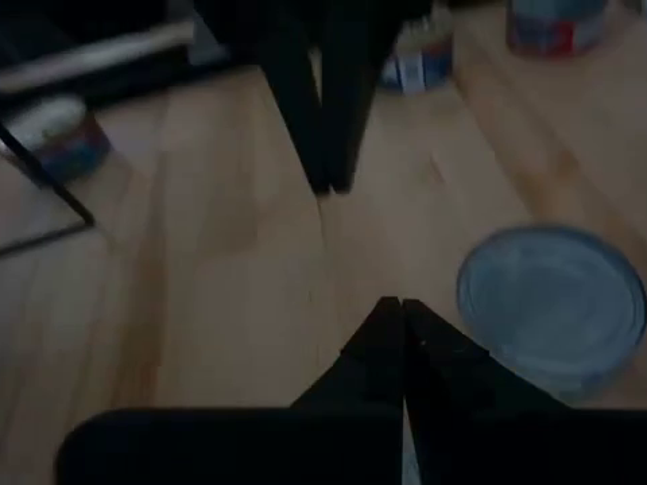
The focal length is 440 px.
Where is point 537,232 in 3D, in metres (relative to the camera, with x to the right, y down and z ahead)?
(0.112, -0.005, 0.219)

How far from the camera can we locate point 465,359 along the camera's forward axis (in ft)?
0.230

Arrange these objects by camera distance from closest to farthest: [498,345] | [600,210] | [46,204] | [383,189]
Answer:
[498,345]
[600,210]
[383,189]
[46,204]

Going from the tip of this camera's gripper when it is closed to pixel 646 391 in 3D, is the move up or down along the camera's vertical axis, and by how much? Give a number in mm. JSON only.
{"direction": "down", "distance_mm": 50}

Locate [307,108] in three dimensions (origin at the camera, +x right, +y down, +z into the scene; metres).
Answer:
(-0.004, -0.034, 0.111)

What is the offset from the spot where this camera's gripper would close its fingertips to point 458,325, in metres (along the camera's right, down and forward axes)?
(0.054, 0.026, 0.127)

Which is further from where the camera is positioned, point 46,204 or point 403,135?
point 46,204

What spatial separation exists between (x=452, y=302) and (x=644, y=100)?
23.5cm

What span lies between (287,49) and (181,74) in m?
0.433

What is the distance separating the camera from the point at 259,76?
0.480 meters

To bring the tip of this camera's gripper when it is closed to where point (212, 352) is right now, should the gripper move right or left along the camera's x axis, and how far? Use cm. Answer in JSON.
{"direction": "left", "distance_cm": 8.7}

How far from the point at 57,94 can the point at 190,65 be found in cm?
16.4

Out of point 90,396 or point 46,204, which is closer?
point 90,396

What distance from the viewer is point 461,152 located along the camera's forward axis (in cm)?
32.4

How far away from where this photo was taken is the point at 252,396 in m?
0.241

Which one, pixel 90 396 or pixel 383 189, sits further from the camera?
pixel 383 189

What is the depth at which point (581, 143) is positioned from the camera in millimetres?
299

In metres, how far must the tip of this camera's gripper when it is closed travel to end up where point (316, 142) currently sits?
0.051

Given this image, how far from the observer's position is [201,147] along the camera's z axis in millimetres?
416

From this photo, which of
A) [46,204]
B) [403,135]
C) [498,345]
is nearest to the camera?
[498,345]

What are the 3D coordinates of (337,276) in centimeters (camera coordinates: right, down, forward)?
(1.0, 2.2, 27.9)

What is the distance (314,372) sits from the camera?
9.48 inches

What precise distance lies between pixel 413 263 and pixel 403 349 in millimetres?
199

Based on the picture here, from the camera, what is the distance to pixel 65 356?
0.968 feet

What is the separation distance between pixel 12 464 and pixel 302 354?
168 millimetres

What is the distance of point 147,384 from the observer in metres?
0.265

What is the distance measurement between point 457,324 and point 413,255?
2.22 inches
